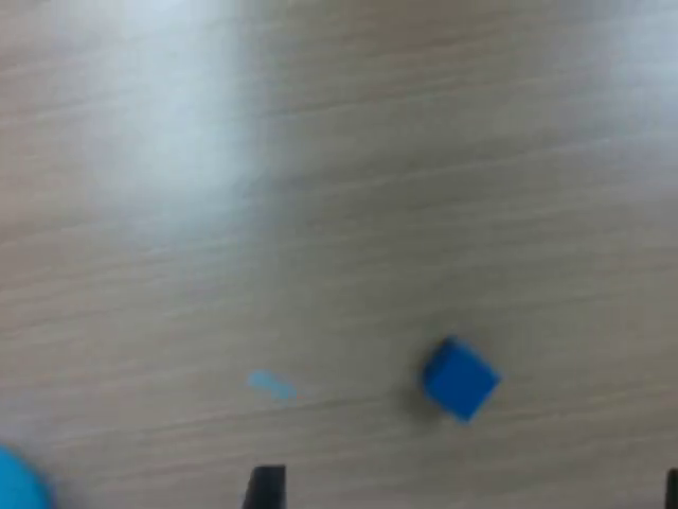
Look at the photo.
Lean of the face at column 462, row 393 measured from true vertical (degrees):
83
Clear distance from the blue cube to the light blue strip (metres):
0.063
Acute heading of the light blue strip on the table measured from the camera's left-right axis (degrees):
25
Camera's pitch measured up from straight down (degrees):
3
